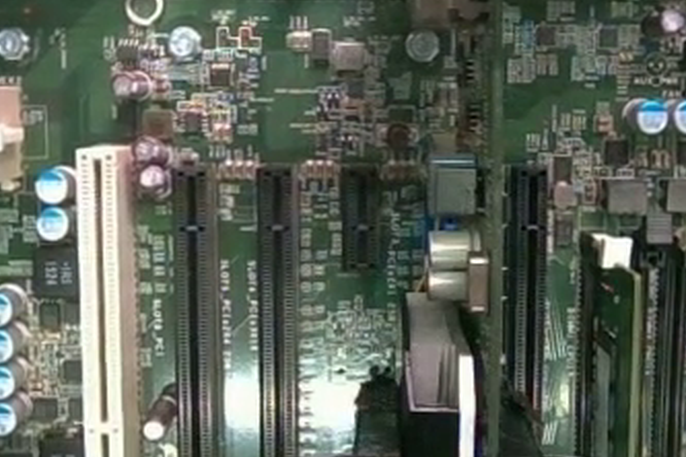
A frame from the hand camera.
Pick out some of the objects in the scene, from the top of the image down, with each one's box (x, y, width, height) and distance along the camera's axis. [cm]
blue silver capacitor: [624, 99, 46, 37]; 19.8 cm
black expansion slot: [505, 165, 45, 245]; 20.2 cm
black expansion slot: [340, 165, 43, 107]; 20.0 cm
blue silver capacitor: [35, 206, 37, 37]; 19.4 cm

